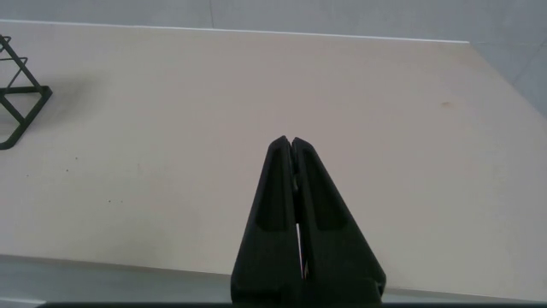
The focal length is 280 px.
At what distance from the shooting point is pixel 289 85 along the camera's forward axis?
0.475m

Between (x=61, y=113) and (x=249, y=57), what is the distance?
31.7cm

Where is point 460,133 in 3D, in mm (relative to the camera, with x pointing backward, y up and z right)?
(-405, 28, 276)

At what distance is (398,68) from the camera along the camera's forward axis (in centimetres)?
51.2

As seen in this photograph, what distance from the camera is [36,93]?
1.456ft

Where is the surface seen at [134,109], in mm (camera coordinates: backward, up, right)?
(-429, 68, -210)

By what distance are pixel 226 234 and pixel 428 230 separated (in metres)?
0.222

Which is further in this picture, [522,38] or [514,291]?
[522,38]

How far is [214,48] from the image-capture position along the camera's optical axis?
54.1 cm

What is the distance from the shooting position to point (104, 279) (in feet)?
0.949

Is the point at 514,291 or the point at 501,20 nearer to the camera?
the point at 514,291

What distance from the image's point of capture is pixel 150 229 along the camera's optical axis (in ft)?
1.006

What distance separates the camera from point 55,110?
1.386 ft

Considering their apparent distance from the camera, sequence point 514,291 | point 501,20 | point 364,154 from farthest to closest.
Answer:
point 501,20
point 364,154
point 514,291

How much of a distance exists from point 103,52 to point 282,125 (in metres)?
0.382

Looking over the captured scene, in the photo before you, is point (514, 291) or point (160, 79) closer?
point (514, 291)

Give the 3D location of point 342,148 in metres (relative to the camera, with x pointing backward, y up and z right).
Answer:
(-0.386, 0.006, 0.098)

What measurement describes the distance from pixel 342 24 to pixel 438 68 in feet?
0.803

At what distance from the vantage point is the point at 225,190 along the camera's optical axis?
0.341 m

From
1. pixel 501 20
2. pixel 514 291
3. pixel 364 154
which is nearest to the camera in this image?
pixel 514 291

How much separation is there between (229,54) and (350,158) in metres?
0.311

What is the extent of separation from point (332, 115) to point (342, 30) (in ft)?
1.066

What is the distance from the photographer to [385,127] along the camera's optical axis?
0.413 m
